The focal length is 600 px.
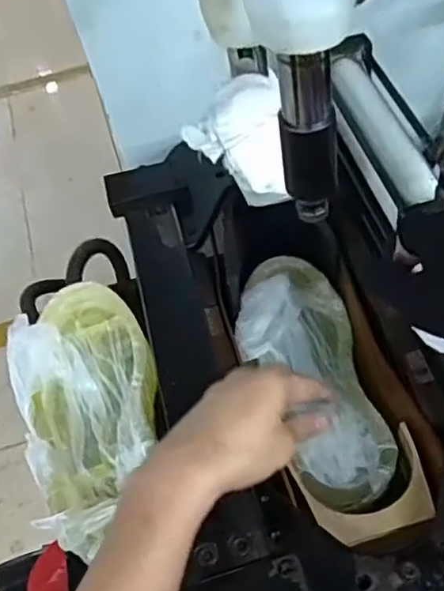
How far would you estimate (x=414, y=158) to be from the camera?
1.805 ft

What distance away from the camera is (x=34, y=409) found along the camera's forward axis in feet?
1.864

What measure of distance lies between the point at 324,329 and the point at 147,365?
0.189 metres

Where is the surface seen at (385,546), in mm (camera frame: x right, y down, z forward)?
(118, 182, 400)

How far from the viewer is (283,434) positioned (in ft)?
1.265

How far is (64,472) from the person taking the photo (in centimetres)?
51.6

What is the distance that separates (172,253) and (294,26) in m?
0.335

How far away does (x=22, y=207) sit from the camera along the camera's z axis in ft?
8.371

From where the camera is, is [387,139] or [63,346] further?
[63,346]

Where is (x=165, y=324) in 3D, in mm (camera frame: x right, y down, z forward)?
(-50, 31, 573)

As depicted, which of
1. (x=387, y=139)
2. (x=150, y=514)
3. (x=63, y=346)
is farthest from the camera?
(x=63, y=346)

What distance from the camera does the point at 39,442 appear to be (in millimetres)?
527

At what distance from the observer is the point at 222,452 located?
0.344 m

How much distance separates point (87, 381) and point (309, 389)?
0.857 feet

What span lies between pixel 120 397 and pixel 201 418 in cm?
23.4

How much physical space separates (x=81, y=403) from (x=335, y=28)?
40.7 centimetres

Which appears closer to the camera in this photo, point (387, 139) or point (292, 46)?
point (292, 46)

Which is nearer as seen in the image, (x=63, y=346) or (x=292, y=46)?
(x=292, y=46)

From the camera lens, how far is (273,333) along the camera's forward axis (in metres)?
0.605

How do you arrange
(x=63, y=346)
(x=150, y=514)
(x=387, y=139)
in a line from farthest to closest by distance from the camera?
(x=63, y=346)
(x=387, y=139)
(x=150, y=514)

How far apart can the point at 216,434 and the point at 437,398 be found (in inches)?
9.36

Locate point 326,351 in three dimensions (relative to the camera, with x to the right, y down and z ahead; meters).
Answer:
(0.109, 0.060, 0.613)

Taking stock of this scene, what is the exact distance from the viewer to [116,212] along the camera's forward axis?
26.64 inches
